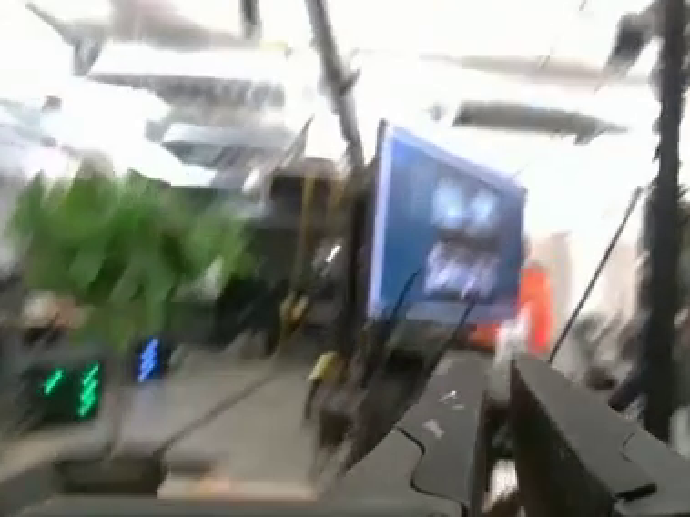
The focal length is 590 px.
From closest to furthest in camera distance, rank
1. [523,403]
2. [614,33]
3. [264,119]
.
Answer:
[523,403]
[614,33]
[264,119]

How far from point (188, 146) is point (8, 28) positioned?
4.596 ft

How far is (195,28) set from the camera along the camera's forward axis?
15.061 ft

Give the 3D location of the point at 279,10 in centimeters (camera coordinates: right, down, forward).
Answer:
(-43.6, -173.3, 431.3)

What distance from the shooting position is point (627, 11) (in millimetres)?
3543

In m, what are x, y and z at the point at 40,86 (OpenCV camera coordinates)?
(-2.220, -1.268, 4.814)

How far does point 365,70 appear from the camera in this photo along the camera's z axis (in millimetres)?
4167

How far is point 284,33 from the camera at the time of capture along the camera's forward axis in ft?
14.570

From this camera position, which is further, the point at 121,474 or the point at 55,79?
the point at 55,79

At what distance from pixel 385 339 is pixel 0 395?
4430 millimetres

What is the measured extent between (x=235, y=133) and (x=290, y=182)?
1.938 ft

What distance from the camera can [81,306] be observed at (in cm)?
63.2

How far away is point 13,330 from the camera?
448.6 centimetres

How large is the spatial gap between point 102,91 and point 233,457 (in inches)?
123.90

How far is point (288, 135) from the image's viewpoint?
5.071 metres

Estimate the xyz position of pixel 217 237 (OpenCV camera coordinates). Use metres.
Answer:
(-0.138, -0.022, 0.690)

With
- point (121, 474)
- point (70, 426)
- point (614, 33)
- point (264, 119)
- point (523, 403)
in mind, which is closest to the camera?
point (523, 403)

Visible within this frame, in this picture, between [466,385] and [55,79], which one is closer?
[466,385]

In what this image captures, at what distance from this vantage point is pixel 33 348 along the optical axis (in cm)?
450.7

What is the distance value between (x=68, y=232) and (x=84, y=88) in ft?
15.906

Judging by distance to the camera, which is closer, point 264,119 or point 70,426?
point 70,426

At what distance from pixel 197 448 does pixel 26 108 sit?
2.889 meters

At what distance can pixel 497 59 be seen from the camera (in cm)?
401.8
